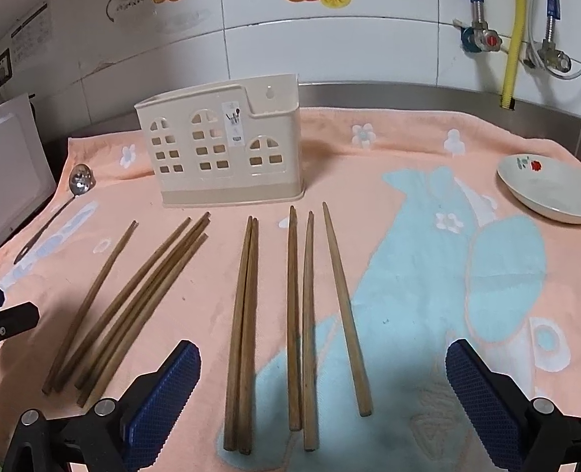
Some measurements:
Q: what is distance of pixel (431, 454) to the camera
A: 12.2cm from the camera.
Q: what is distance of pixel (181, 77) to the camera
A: 45.8cm from the camera.
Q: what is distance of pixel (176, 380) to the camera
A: 8.5cm from the camera.
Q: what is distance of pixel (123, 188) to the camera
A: 47.9cm from the camera.
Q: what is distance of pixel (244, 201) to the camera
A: 36.6cm from the camera.
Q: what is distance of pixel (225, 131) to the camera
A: 31.7cm from the camera.
